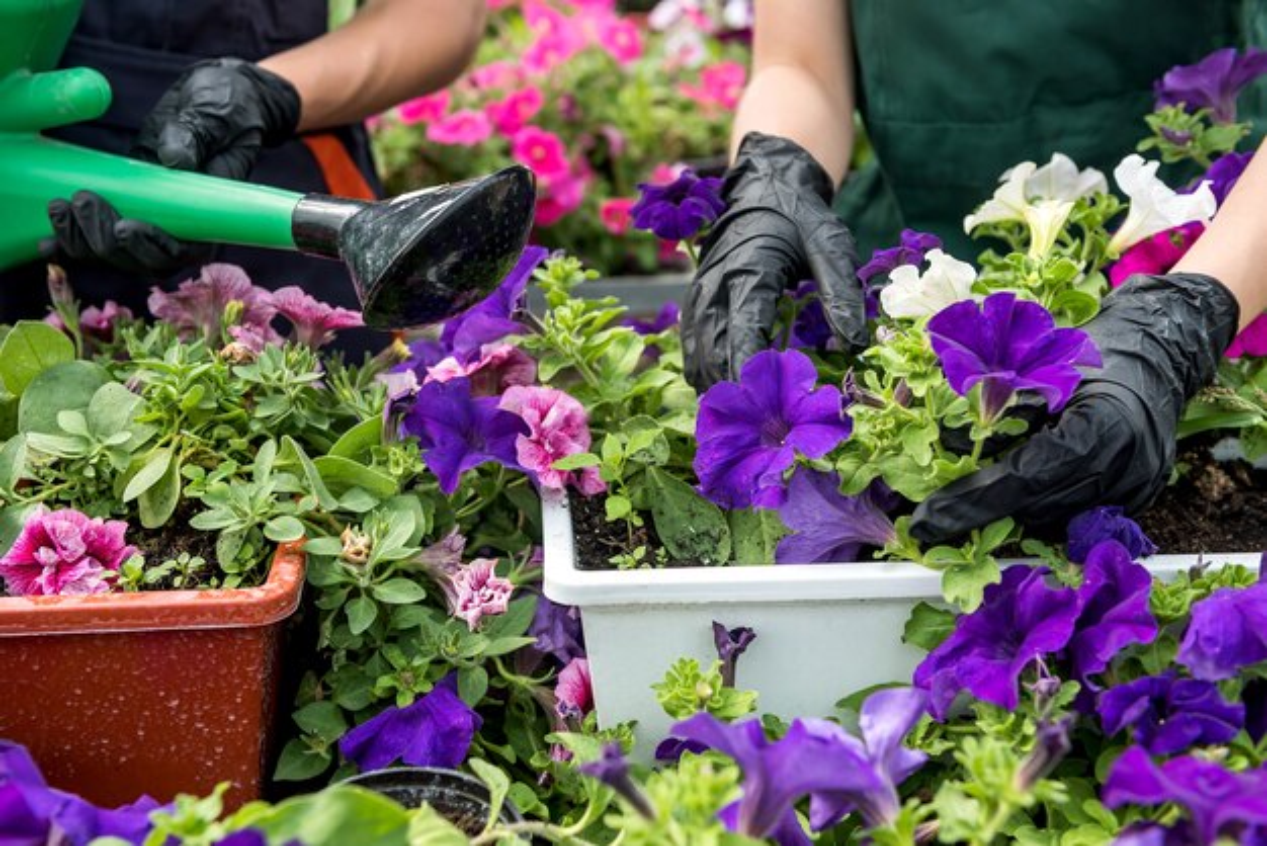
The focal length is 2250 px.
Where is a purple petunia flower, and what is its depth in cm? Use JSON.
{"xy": [1008, 351], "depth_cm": 102.2}
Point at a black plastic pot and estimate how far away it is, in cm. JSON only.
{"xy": [438, 794], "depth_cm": 105.1}
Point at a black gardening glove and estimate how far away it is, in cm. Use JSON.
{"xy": [1106, 415], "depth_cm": 105.5}
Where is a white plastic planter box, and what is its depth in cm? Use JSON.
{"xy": [768, 600], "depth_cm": 104.8}
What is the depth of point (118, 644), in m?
1.056
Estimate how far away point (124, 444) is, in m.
1.140
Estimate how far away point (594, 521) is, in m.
1.158
